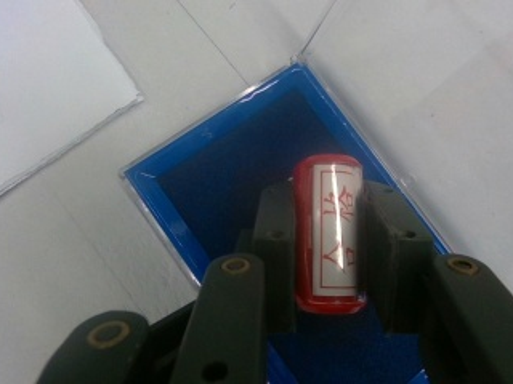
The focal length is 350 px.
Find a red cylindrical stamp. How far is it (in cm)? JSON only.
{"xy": [327, 173], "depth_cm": 9.3}
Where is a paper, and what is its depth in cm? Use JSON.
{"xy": [45, 84], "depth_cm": 14.5}
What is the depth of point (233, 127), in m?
0.14
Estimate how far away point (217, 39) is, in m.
0.16
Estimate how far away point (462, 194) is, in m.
0.16
